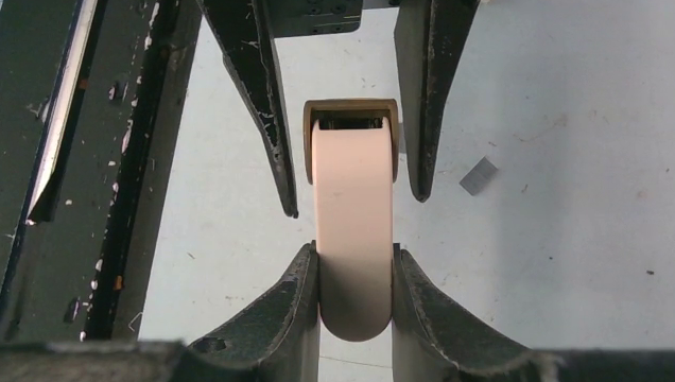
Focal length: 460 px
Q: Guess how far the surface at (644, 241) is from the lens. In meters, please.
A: 0.285 m
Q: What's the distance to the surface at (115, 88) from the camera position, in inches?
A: 13.4 in
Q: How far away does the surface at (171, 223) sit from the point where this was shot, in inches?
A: 12.4 in
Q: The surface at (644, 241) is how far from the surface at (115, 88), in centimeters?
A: 38.0 cm
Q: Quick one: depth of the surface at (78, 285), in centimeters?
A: 30.7 cm
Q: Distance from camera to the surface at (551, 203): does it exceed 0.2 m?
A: yep
